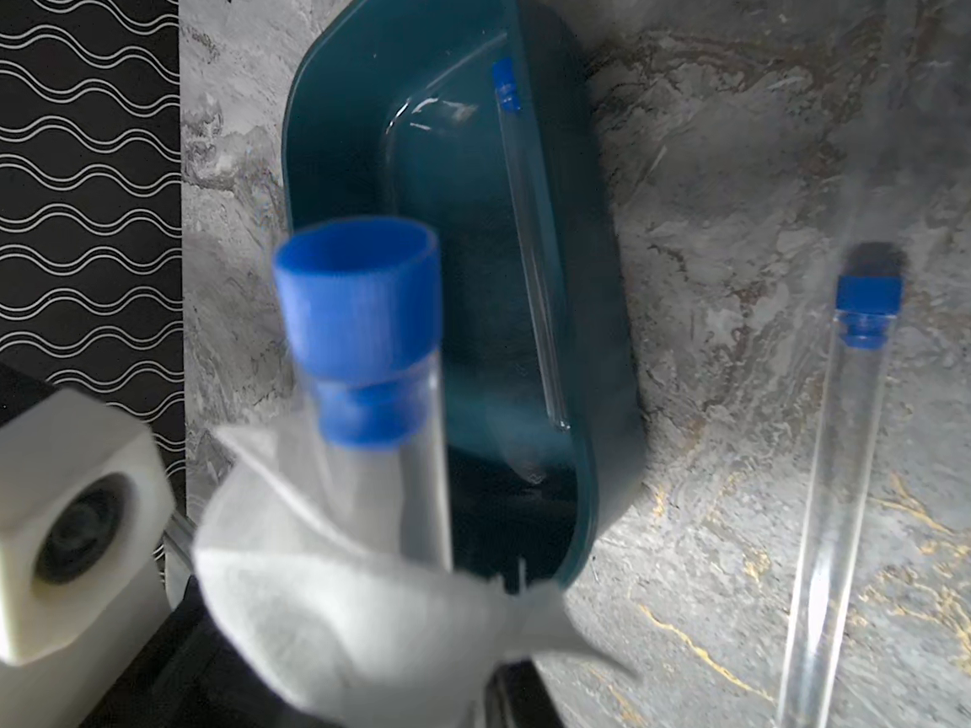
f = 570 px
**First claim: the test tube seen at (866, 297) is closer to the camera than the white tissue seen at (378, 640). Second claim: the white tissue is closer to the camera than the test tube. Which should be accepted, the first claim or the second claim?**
the second claim

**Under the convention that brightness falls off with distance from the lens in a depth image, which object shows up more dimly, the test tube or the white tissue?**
the test tube

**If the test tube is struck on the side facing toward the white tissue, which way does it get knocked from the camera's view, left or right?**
right

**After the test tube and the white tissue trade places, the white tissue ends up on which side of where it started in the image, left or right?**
right

